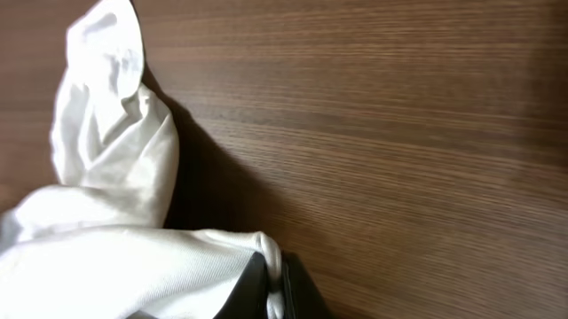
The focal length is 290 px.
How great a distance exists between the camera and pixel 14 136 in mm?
349

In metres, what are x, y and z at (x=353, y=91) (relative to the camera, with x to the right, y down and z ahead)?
(0.052, -0.048, 0.204)

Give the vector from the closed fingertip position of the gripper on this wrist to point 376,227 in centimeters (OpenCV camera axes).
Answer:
(6.4, 1.1, 9.7)

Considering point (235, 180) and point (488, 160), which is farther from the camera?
point (235, 180)

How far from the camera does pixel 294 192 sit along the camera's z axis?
0.704ft

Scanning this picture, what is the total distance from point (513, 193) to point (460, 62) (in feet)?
0.28

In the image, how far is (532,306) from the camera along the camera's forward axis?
0.523 feet

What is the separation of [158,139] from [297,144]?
0.12 m

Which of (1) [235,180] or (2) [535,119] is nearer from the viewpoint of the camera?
(2) [535,119]

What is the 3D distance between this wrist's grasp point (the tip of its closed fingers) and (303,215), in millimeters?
117

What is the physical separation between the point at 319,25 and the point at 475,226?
0.17m

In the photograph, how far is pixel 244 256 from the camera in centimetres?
13.6

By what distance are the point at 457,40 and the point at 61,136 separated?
375mm

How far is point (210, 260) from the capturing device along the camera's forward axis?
139 millimetres

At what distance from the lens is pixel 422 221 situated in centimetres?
18.2

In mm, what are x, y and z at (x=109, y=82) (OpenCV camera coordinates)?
(-174, -77, 289)

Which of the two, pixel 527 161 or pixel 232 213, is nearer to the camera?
pixel 527 161

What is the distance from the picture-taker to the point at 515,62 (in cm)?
17.1

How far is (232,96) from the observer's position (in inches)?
9.47

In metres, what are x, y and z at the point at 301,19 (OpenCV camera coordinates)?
(0.016, -0.108, 0.223)

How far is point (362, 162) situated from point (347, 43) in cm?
8.7

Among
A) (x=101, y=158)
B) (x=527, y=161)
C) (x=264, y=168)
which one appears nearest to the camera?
(x=527, y=161)

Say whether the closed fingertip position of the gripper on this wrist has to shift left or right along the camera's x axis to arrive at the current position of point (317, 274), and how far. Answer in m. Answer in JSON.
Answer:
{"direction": "right", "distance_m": 0.026}

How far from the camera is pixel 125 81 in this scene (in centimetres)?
28.4

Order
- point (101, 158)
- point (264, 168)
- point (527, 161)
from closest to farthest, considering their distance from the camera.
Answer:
point (527, 161) < point (264, 168) < point (101, 158)

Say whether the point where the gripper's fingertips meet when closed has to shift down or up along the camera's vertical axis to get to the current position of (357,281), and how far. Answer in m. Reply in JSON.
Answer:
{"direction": "down", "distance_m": 0.048}
